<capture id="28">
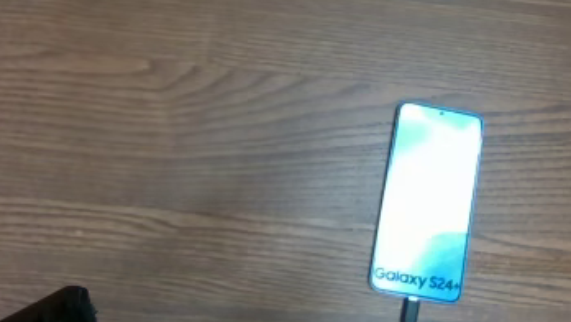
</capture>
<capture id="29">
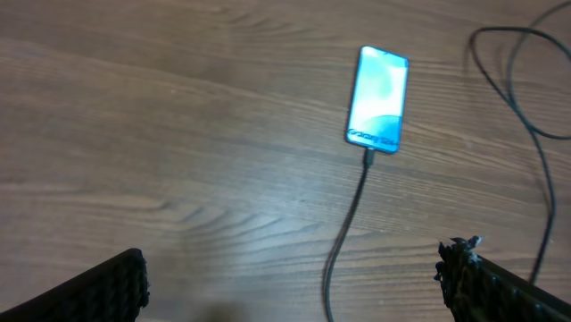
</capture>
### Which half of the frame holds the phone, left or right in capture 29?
Right

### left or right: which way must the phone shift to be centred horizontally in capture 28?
Left

